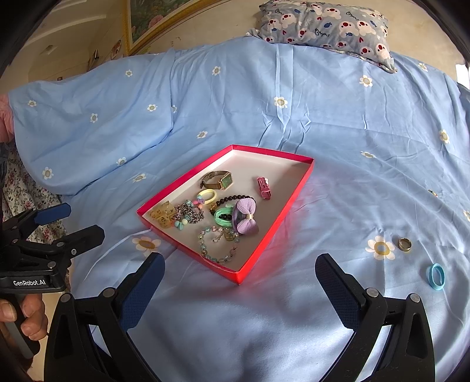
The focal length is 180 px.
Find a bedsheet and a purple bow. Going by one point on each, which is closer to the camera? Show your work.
Bedsheet: at (105, 137), depth ≈ 57.1 cm
Purple bow: at (245, 207), depth ≈ 23.6 cm
Comparison: 23.6 < 57.1
Answer: purple bow
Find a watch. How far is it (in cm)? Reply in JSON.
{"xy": [226, 181], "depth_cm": 33.8}
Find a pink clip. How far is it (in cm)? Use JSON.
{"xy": [263, 183], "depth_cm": 32.2}
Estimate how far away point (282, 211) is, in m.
0.233
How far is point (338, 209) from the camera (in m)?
0.255
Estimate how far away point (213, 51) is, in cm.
58.9
